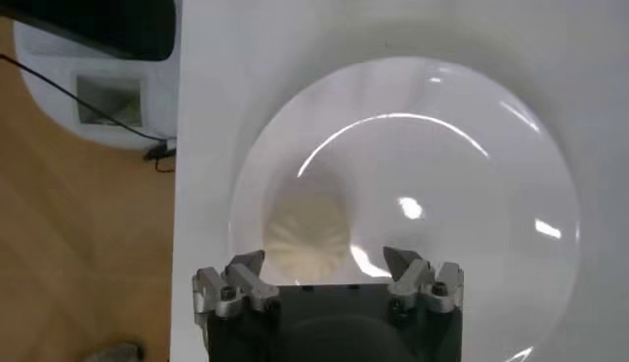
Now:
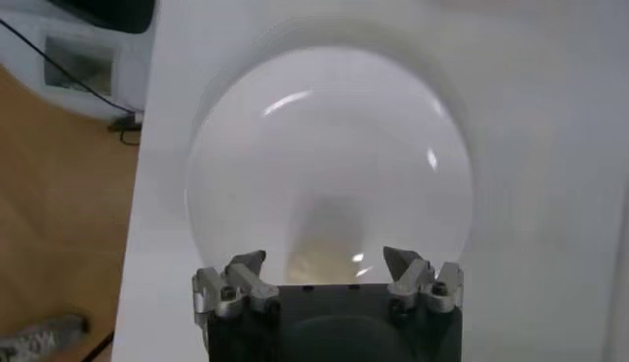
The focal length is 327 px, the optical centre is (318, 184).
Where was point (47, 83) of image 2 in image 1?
[82, 121]
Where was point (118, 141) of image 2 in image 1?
[154, 170]
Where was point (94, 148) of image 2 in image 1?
[132, 178]
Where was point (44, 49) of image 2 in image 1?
[76, 92]
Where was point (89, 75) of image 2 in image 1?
[119, 109]
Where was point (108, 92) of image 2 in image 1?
[139, 123]
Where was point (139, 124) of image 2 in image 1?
[172, 150]
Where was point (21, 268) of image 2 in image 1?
[77, 301]
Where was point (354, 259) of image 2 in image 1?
hidden
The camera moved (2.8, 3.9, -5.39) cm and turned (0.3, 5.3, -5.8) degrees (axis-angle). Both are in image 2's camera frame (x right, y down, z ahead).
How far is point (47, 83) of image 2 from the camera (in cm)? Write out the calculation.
Match in image 1: (82, 121)
Lens distortion: small
With the camera's turn undone = (82, 121) rotated by (-0.3, -5.3, 5.8) degrees = (41, 91)
Disparity in y = 91 - 83 = 8 px, too small to triangulate
Depth by eye: about 86.2 cm
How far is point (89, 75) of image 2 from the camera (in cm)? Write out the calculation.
Match in image 1: (119, 109)
Lens distortion: small
With the camera's turn undone = (119, 109) rotated by (-0.3, -5.3, 5.8) degrees = (85, 84)
Disparity in y = 84 - 75 = 9 px, too small to triangulate
Depth by eye: about 99.0 cm
